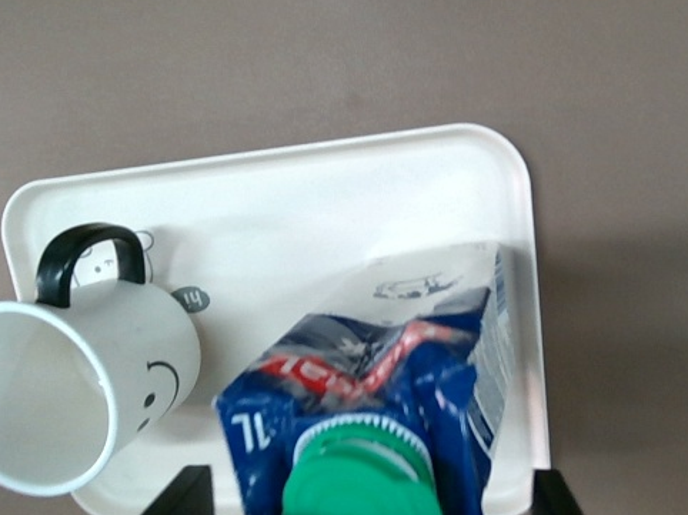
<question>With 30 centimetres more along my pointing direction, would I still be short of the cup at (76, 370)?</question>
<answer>No</answer>
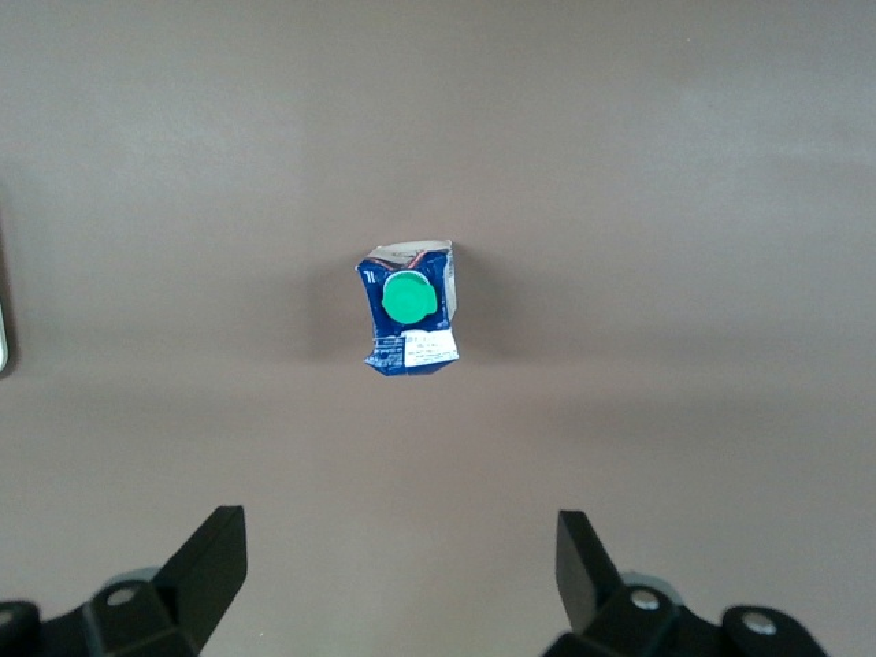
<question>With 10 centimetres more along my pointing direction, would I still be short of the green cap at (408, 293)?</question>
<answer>Yes</answer>
